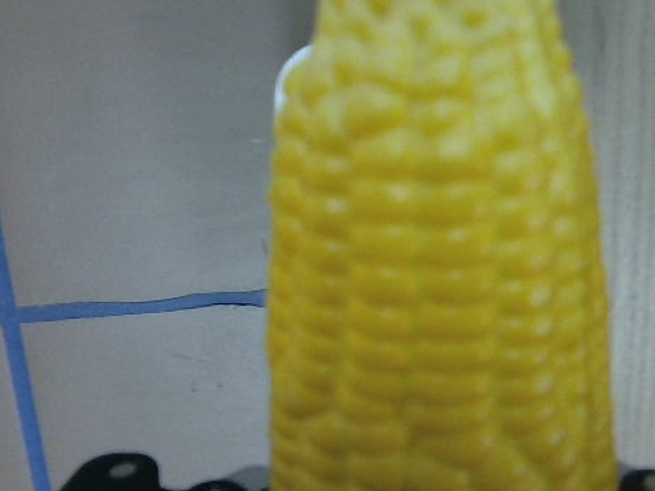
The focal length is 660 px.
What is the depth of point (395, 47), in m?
0.087
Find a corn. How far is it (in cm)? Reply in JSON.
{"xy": [437, 299], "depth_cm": 9.1}
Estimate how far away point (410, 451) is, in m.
0.095
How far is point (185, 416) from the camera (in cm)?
38.5
